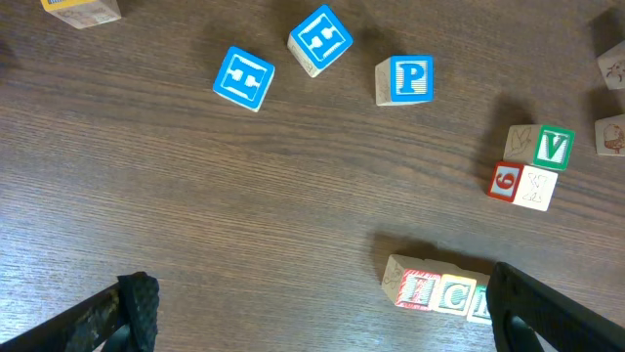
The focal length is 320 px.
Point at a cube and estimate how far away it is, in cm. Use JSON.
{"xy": [319, 38], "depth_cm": 20.1}
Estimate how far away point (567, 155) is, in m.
0.237
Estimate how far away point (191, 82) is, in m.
0.223
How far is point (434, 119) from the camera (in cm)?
25.1
